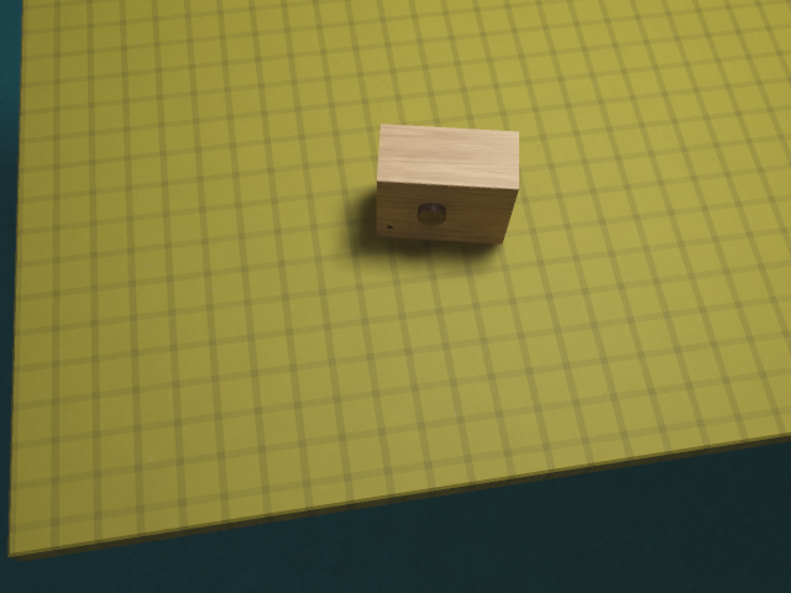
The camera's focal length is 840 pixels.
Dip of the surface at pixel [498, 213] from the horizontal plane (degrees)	90
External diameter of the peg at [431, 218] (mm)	22
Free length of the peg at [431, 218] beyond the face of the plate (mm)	7
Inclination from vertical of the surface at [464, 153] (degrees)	90
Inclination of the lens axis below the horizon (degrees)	66
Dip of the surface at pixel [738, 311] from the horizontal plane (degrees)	0
